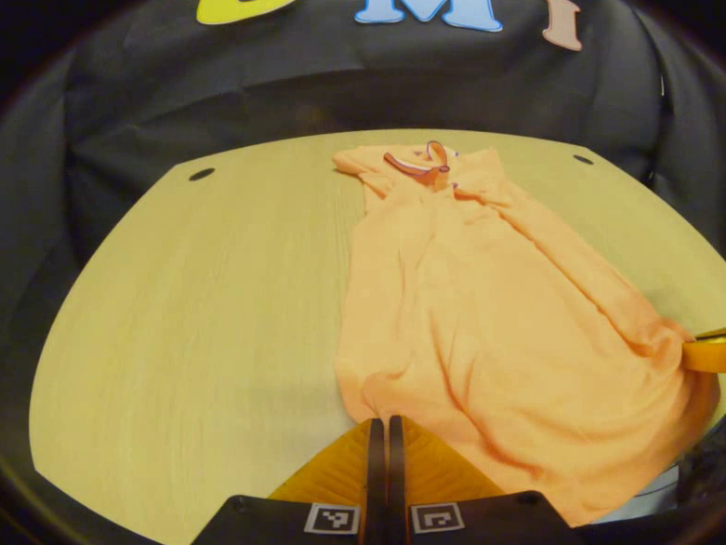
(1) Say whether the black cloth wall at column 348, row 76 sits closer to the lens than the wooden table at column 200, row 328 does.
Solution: no
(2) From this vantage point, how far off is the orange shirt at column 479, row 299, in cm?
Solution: about 22.9 cm
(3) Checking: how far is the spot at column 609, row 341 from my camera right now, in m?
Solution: about 0.182 m
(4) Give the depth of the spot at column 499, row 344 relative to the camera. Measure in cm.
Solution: about 19.4 cm
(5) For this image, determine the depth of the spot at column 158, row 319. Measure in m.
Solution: about 0.238 m
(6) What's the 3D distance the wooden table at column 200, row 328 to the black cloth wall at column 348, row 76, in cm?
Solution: about 67.3 cm
